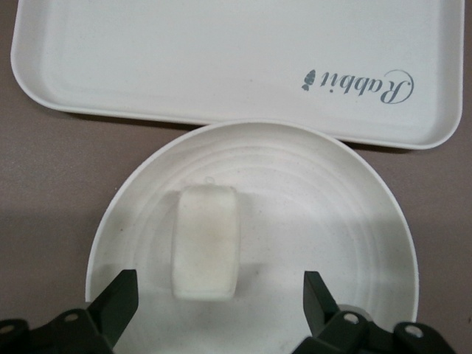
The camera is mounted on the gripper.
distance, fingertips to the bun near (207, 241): 3.1 cm.
